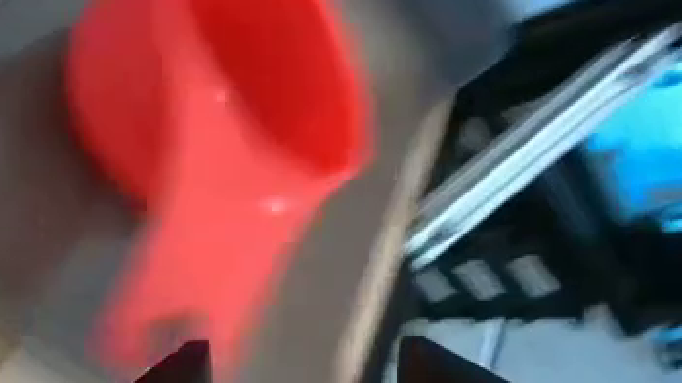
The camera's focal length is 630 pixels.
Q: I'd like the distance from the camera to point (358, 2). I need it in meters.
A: I'd estimate 0.322 m.
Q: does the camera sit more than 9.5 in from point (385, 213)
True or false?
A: True
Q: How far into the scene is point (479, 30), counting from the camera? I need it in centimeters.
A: Approximately 36.1 cm.
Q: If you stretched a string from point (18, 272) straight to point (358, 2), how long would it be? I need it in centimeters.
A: About 21.5 cm apart.
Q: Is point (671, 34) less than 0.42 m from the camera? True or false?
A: True
